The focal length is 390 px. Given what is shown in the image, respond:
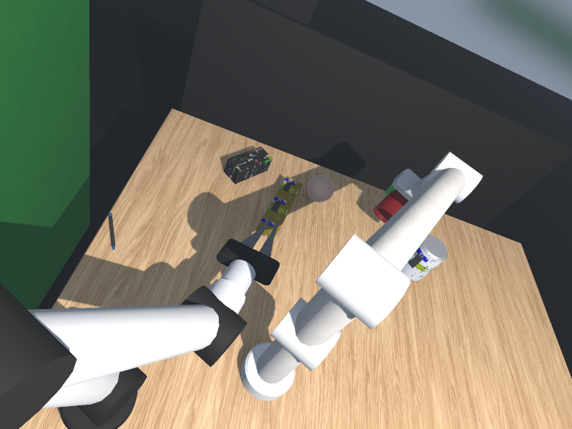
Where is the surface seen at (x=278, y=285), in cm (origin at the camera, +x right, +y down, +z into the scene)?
(-1.6, 15.4, 84.1)

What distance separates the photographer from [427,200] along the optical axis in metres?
0.589

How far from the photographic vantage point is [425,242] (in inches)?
36.97

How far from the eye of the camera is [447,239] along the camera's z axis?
1.158m

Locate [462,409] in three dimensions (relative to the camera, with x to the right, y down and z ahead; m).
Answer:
(0.372, 0.410, 0.817)

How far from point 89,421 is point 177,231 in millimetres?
387

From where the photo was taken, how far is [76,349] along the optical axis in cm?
28.9

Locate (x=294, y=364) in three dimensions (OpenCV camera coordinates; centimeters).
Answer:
(1.4, 23.1, 60.0)

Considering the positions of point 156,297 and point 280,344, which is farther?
point 156,297

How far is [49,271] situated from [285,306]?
89.4 centimetres

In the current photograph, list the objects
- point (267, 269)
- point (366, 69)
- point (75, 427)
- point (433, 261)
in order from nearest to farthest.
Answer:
point (75, 427) → point (267, 269) → point (433, 261) → point (366, 69)

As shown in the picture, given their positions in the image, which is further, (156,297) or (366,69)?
(366,69)

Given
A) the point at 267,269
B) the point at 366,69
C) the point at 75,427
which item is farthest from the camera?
the point at 366,69

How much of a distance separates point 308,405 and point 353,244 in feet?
1.405

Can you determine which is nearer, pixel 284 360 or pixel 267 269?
pixel 284 360

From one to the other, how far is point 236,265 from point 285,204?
1.052 feet

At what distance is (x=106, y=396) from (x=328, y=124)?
3.295ft

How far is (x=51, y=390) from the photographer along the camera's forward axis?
0.873 ft

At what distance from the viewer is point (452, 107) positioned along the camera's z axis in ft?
3.828

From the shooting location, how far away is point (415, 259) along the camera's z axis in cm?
95.2

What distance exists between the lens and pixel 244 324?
56.8 centimetres

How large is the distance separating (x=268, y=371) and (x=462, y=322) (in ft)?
1.885

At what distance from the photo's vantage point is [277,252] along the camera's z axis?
896mm
